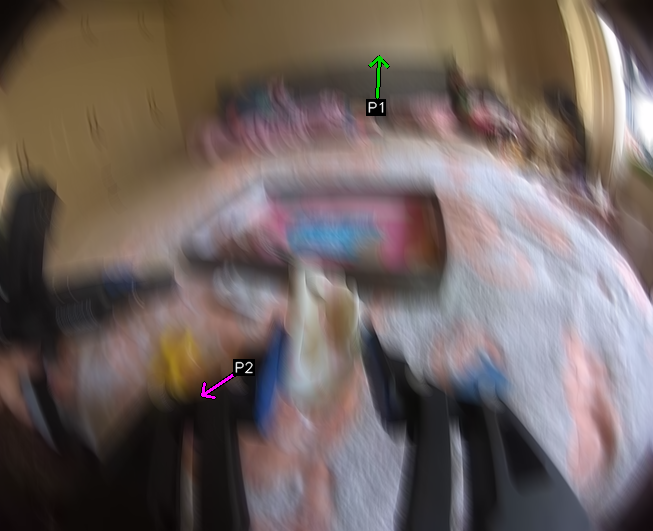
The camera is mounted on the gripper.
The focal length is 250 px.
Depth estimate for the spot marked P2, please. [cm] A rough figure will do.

7

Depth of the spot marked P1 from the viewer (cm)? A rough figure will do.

155

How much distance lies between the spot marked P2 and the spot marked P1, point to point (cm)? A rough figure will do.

243

